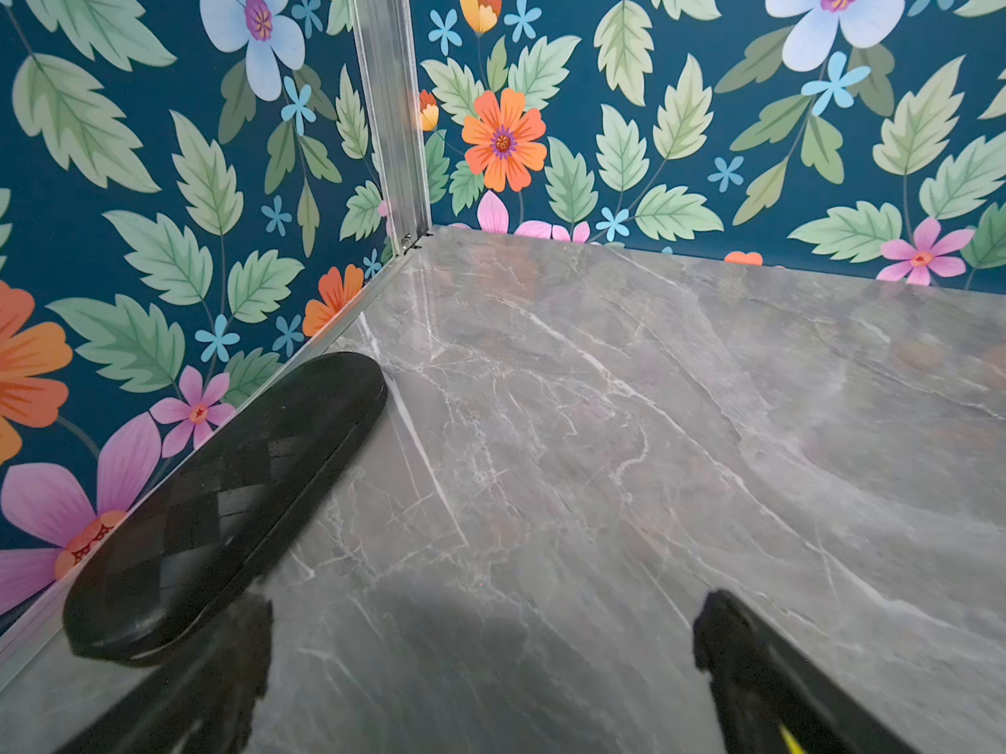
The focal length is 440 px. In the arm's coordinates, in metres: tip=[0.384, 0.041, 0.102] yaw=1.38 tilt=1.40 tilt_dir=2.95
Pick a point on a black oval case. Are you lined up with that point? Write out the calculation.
Black oval case: pixel (228, 506)
Going straight down, the gripper lands at: (500, 750)
Error right in the image ≈ -0.108 m
Error up in the image ≈ 0.066 m
Image right, in the arm's axes = (cos(yaw), sin(yaw)) = (cos(1.38), sin(1.38)) = (0.190, 0.982)
Image up, in the arm's axes = (-sin(yaw), cos(yaw)) = (-0.982, 0.190)
Move = error right × image right + error up × image up = -0.108 × (0.190, 0.982) + 0.066 × (-0.982, 0.190) = (-0.085, -0.094) m
Goal = tip + move = (0.384, 0.041) + (-0.085, -0.094) = (0.299, -0.053) m
Distance to move = √((-0.085)² + (-0.094)²) = 0.127 m
Lined up (within 0.02 m)? 0.127 ≥ 0.02, so no
